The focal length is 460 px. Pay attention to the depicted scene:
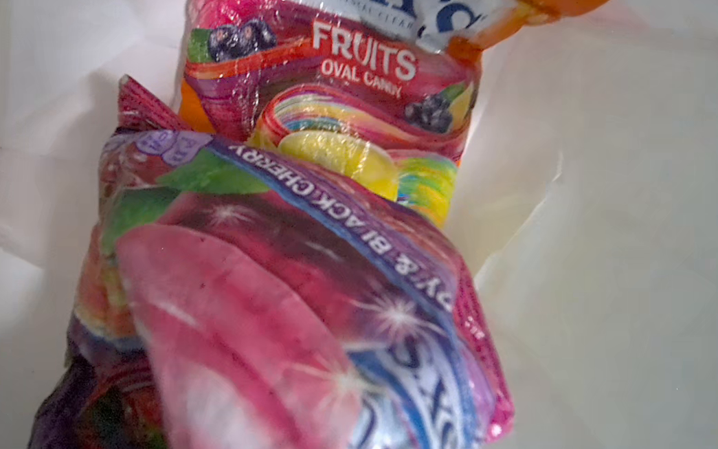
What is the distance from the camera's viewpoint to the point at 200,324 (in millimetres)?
78

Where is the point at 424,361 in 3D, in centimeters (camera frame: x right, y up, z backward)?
(1.0, -2.3, -9.0)

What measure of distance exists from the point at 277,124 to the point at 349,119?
0.98 inches

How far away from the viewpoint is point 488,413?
0.328 ft

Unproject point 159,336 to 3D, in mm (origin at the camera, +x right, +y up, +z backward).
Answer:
(-35, -18, -77)

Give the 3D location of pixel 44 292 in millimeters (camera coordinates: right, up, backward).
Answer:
(-114, -24, -150)

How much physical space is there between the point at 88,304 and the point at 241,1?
3.96 inches

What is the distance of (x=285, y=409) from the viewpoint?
0.075m

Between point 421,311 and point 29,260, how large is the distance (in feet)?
0.470

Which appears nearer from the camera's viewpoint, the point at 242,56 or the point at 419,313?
the point at 419,313

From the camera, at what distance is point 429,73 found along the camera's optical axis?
0.168 metres

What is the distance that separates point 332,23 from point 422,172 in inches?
2.23

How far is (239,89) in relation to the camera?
0.471 feet

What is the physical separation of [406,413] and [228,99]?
10.3cm

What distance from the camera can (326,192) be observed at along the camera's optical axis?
0.111 metres

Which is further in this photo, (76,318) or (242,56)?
(242,56)

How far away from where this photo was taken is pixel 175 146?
11.3 centimetres

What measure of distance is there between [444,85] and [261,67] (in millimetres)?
66

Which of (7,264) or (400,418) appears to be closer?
(400,418)

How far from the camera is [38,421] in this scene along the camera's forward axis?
0.291 ft

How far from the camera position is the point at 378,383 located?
8.4 centimetres
